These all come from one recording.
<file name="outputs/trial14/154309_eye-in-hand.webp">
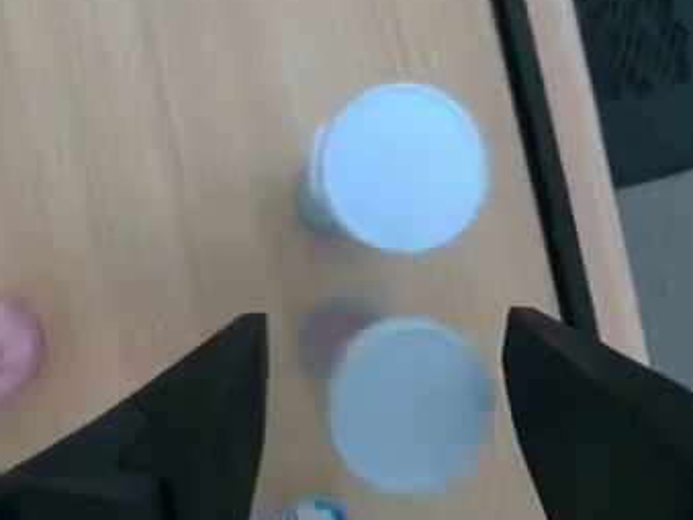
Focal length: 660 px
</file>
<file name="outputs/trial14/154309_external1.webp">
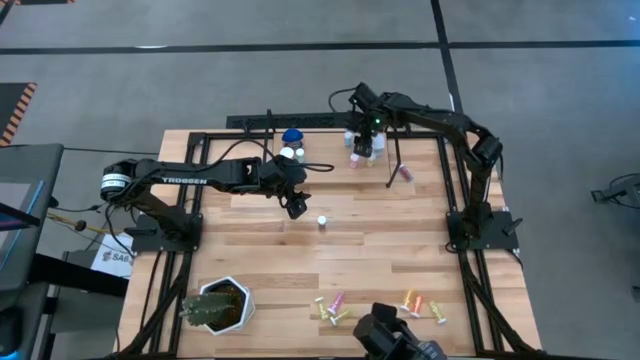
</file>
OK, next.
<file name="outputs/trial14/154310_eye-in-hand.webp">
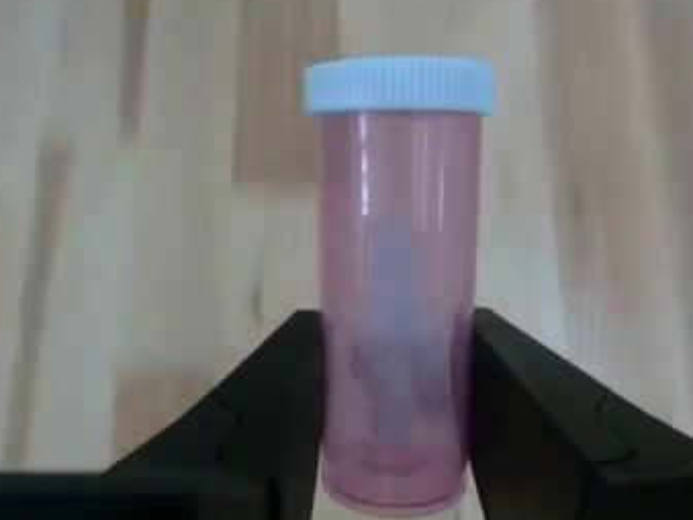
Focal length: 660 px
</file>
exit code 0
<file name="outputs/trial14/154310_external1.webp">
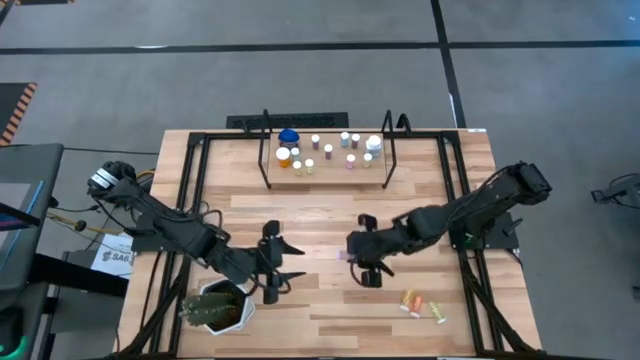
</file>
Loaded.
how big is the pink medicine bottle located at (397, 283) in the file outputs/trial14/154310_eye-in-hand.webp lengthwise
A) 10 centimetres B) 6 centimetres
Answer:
B
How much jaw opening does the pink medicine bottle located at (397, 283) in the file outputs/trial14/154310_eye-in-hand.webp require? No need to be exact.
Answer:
2 centimetres
